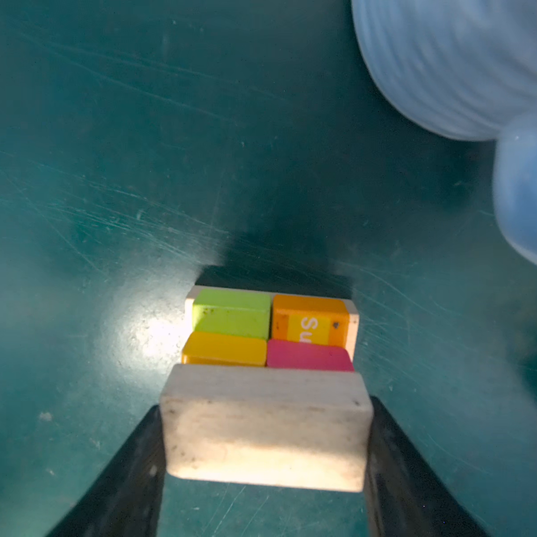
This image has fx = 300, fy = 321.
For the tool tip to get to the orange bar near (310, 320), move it one inch right, one inch up and one inch forward.
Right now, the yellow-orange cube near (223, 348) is one inch from the gripper tips.
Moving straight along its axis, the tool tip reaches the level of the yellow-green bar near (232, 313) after one inch.
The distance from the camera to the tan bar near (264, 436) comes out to three inches.
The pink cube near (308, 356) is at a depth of four inches.
